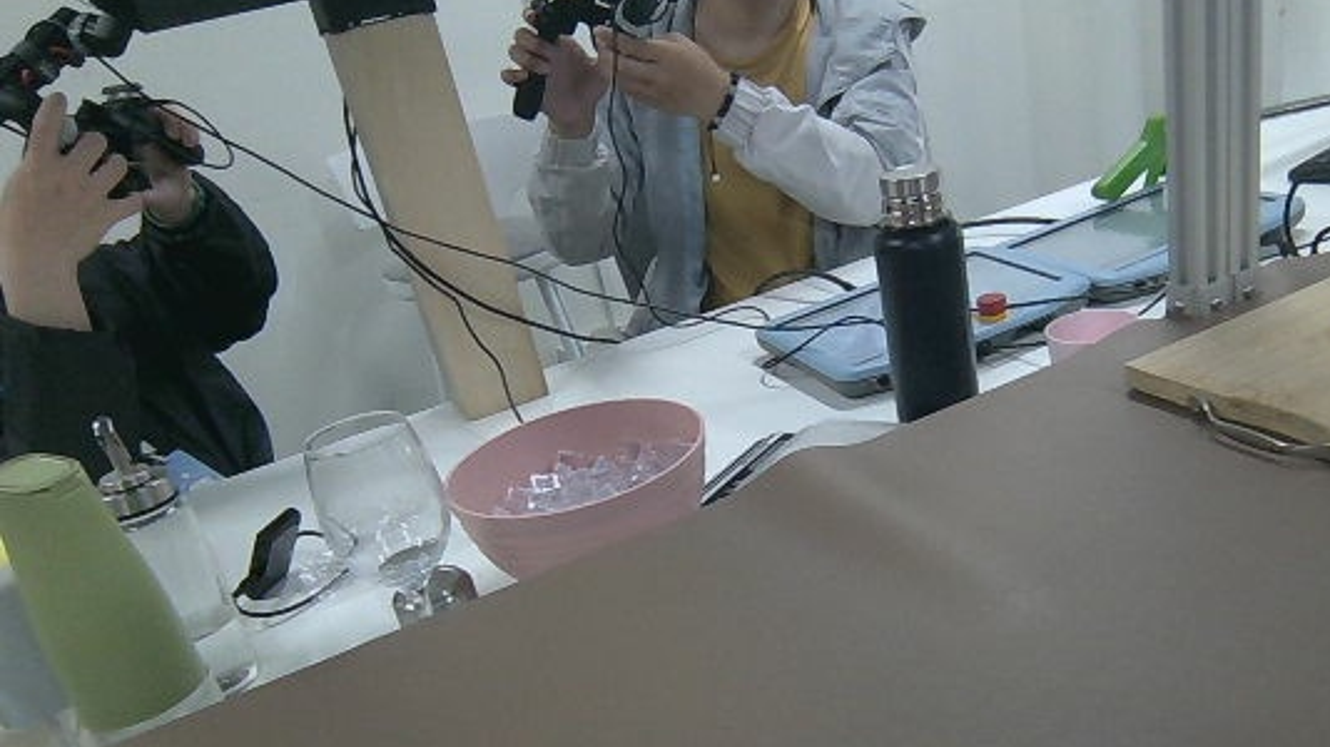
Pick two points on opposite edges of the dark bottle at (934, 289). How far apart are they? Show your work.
Physical size ≈ 6.6 cm
Opposite edges: (883, 297), (967, 285)
Apparent size = √((967 - 883)² + (297 - 285)²) = 85 px
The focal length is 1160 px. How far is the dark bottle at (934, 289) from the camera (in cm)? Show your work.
Distance from the camera = focal length · physical size / apparent size = 1160 · 6.6 / 85 = 90.1 cm
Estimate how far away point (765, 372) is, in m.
1.209
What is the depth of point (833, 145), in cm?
138.7
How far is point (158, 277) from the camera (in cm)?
129.5
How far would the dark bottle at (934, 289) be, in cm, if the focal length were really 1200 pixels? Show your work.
Distance from the camera = focal length · physical size / apparent size = 1200 · 6.6 / 85 = 93.2 cm
